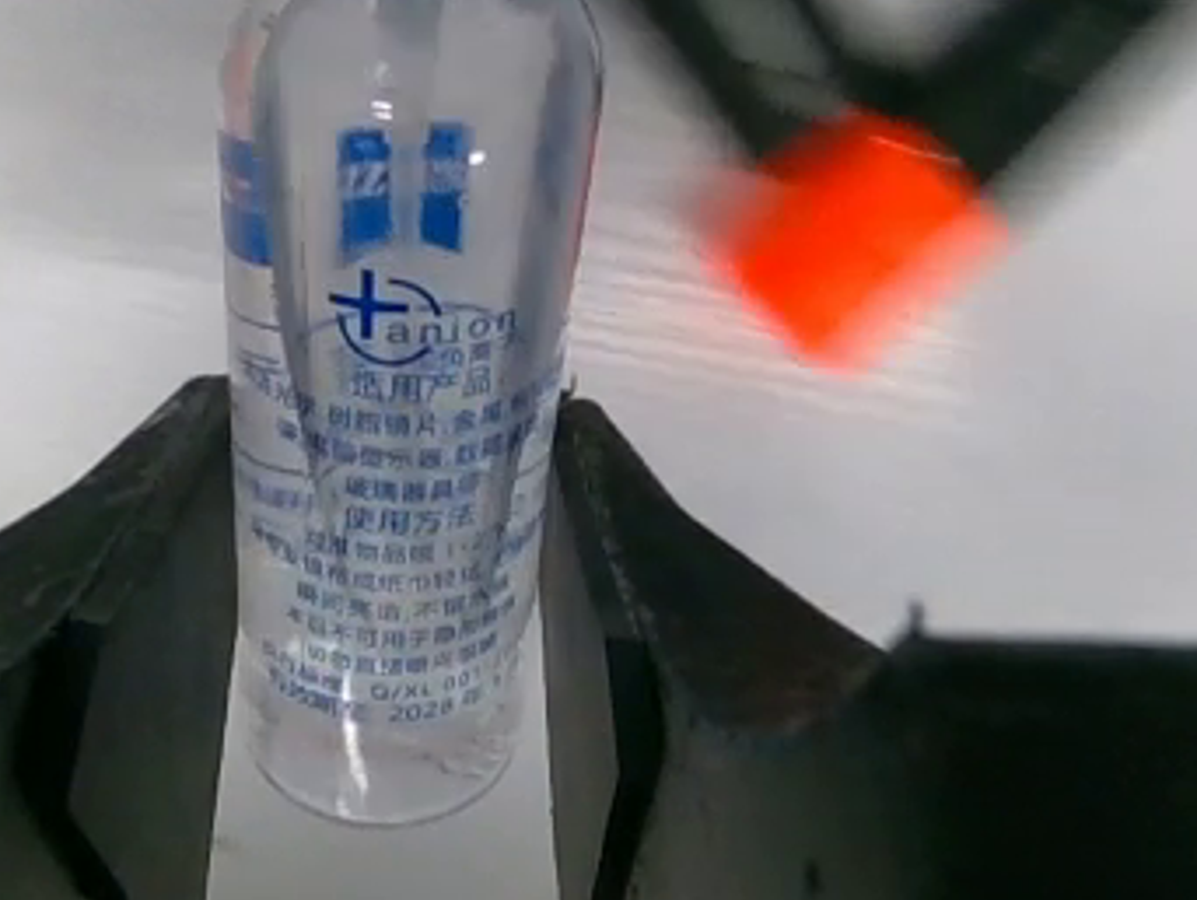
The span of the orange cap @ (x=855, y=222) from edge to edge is 33 mm.
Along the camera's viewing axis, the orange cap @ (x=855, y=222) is 190 mm out.
